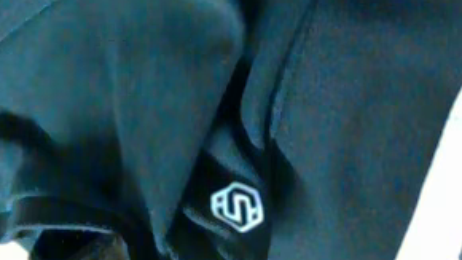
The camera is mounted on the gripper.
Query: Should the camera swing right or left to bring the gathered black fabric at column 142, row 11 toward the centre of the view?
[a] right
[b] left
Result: b
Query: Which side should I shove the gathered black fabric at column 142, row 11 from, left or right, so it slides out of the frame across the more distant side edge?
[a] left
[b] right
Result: a
